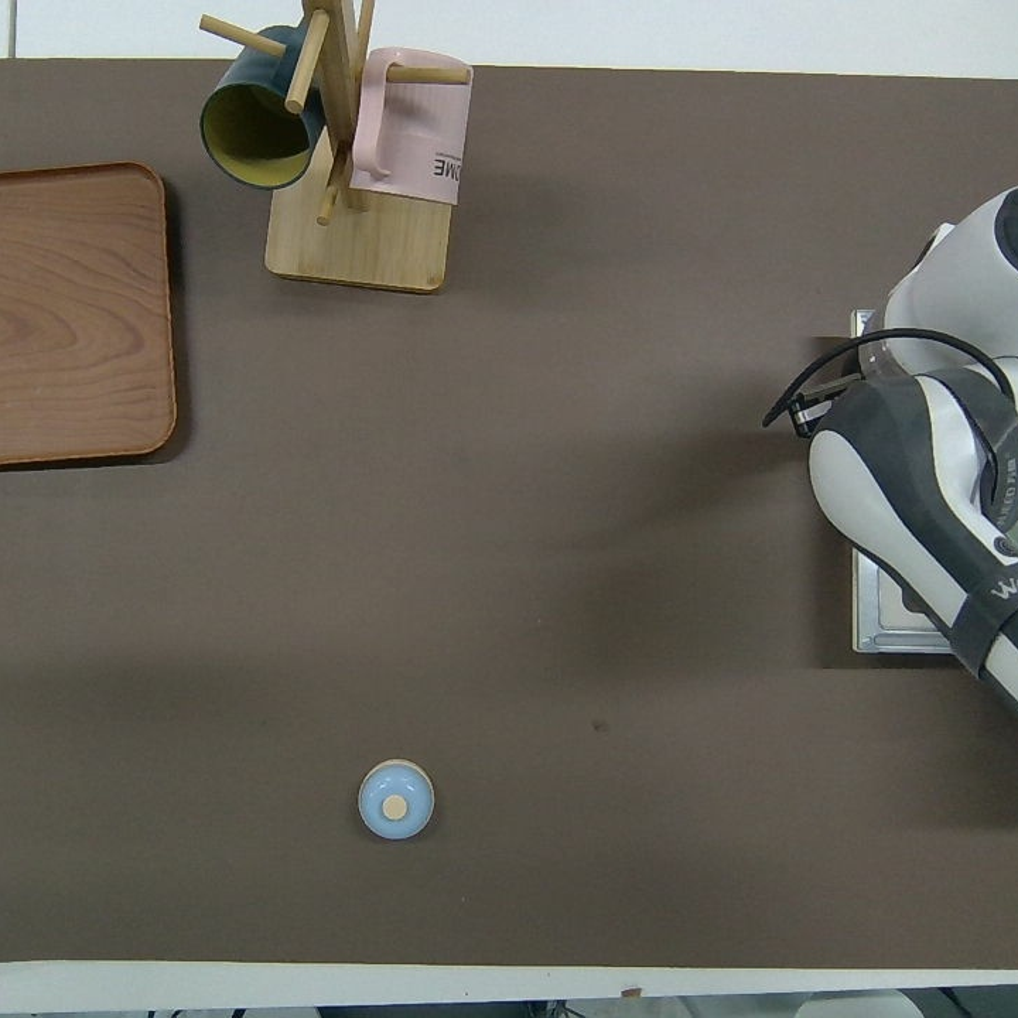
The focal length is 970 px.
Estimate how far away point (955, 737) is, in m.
0.839
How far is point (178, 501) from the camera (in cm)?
84.9
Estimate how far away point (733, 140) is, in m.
0.882
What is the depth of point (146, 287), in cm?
85.9
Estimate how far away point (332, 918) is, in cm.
81.8
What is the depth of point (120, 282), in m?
0.860
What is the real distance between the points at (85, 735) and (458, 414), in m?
0.427
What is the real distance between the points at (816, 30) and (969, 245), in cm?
48.5
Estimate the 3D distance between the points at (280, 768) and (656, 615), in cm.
35.1
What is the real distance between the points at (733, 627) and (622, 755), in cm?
14.7
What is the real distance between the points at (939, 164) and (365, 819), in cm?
77.7
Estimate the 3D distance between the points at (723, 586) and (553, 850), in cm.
27.1
